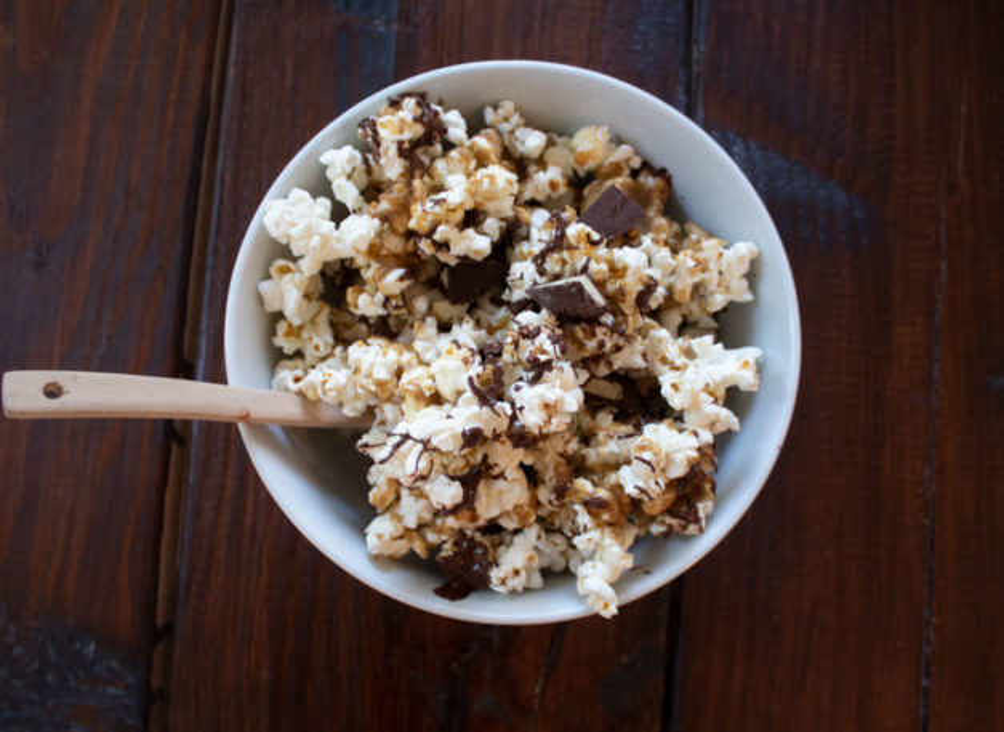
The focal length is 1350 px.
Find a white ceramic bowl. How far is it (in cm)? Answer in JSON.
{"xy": [700, 196], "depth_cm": 43.4}
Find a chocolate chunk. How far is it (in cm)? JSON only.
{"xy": [570, 298], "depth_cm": 39.9}
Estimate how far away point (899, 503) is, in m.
0.48
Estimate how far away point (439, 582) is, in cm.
42.1
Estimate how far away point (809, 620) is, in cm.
47.5
